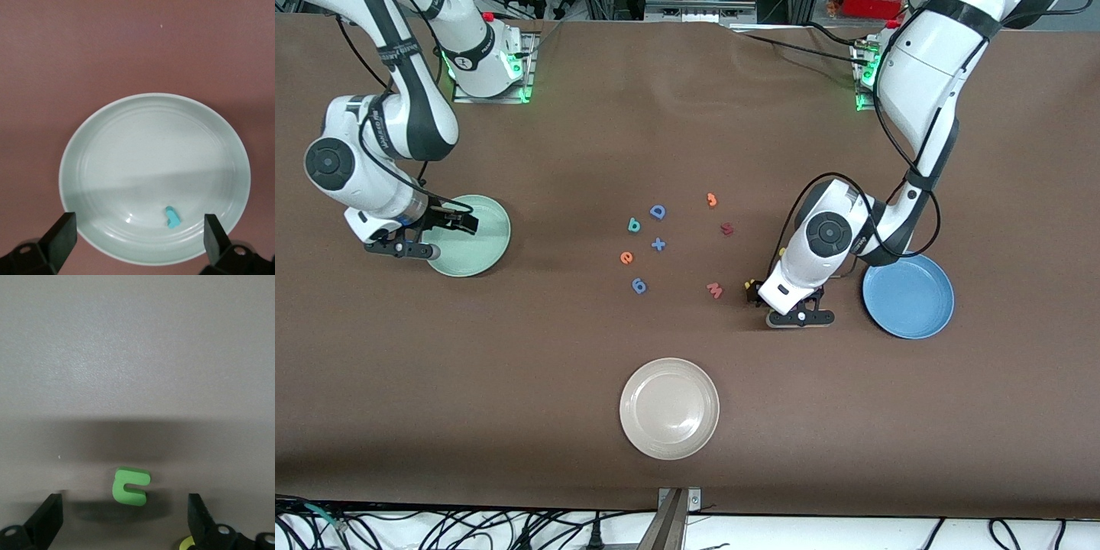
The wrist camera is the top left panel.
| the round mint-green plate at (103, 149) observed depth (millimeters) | 238 |
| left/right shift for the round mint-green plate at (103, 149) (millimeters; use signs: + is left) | 46 |
